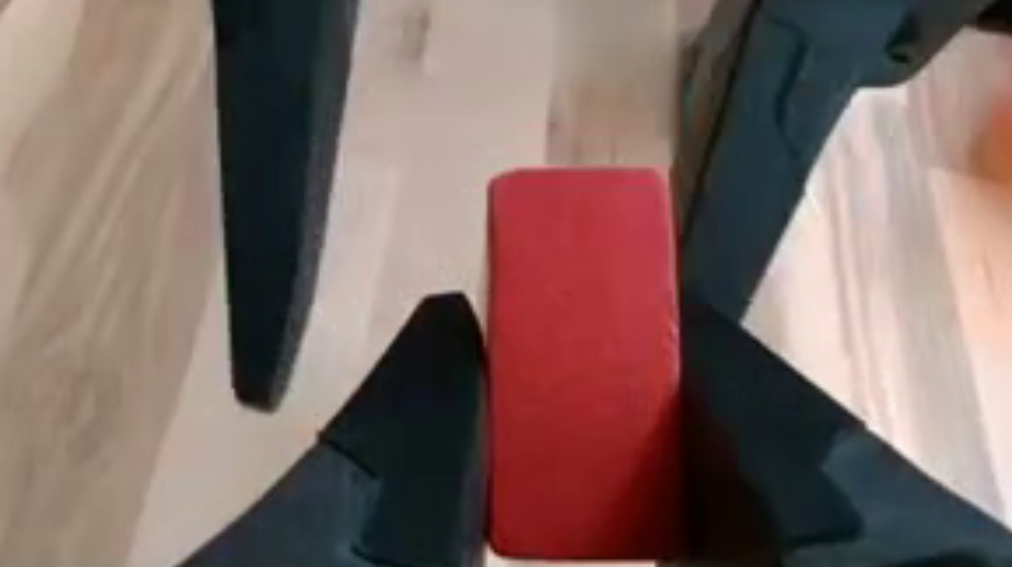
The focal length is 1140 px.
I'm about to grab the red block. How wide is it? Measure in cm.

1.4

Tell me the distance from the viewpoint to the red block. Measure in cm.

8.6

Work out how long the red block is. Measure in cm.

2.9

